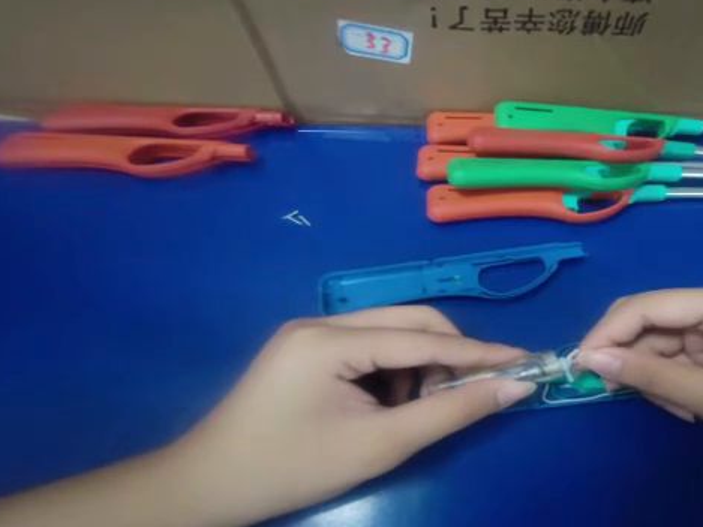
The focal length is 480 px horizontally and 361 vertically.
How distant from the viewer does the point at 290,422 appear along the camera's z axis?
0.17 meters

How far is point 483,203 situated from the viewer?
29.0 centimetres

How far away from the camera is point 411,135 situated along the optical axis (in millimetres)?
360

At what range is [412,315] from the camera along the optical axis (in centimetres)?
20.2

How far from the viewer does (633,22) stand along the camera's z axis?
257mm

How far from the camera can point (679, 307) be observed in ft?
0.53

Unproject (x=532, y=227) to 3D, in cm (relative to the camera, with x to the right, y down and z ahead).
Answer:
(11.0, -3.1, 28.6)

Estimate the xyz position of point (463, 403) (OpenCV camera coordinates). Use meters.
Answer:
(0.041, 0.070, 0.177)

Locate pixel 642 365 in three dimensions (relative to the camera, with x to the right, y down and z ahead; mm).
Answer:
(111, 53, 165)

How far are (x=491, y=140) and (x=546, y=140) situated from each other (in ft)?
0.12

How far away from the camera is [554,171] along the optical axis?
27.3cm

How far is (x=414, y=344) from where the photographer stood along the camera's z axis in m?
0.18

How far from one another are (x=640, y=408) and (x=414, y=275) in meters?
0.15

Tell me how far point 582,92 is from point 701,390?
0.913 ft

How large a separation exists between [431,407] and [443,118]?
269 millimetres

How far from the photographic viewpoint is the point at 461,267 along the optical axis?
271mm

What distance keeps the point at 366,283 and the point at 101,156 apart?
0.21 metres
